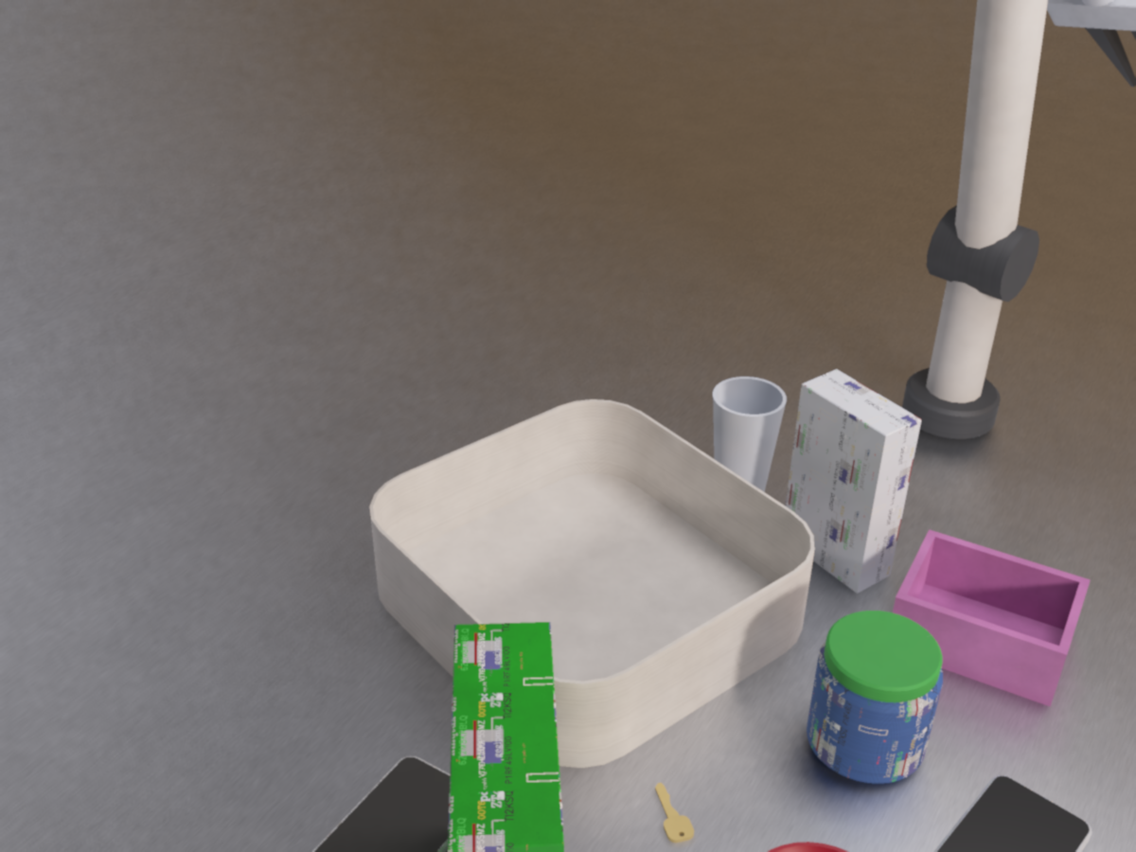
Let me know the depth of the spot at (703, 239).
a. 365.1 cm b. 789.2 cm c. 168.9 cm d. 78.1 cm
c.
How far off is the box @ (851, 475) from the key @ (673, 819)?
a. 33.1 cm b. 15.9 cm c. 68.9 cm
a.
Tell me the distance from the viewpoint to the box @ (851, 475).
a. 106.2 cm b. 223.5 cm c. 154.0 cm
a.
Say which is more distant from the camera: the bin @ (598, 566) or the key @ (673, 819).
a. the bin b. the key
a.
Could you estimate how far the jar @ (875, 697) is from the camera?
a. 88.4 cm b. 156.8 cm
a.
